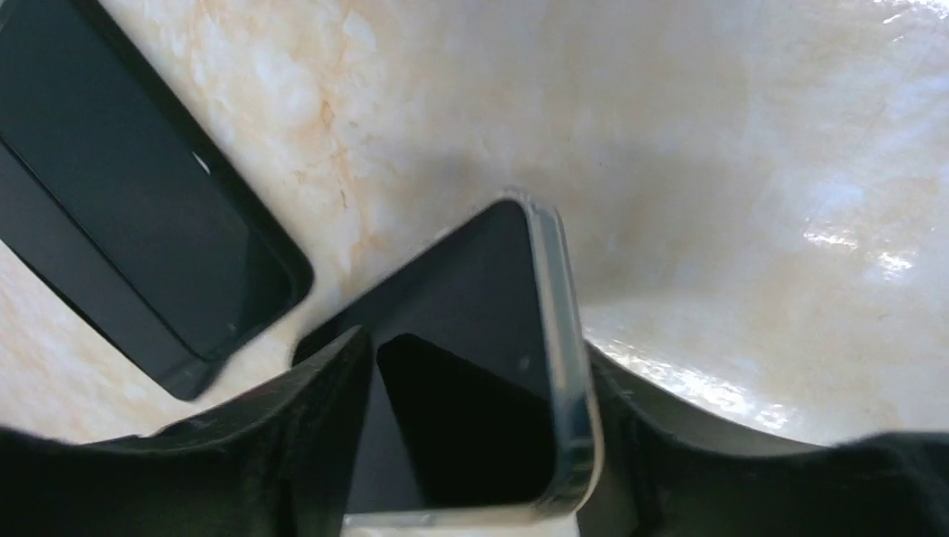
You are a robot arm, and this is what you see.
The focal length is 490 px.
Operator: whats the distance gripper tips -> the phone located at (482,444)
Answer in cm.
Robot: 4.5
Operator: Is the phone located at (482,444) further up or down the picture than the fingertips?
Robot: down
